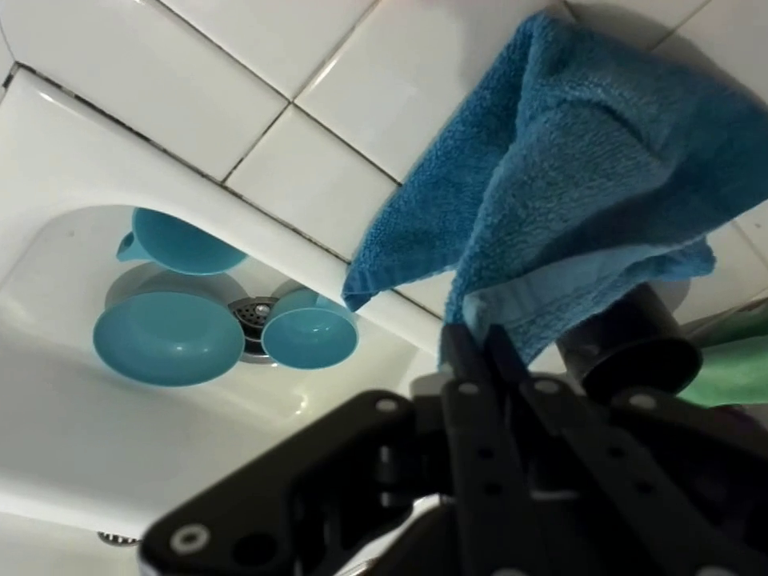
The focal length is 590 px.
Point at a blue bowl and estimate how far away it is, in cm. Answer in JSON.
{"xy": [167, 337], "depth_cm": 60.5}
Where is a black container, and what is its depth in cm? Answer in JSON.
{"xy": [626, 350], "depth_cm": 36.3}
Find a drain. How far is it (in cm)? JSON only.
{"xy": [250, 309], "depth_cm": 59.9}
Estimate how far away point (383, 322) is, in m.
0.380
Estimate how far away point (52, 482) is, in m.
0.545
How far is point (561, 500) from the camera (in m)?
0.096
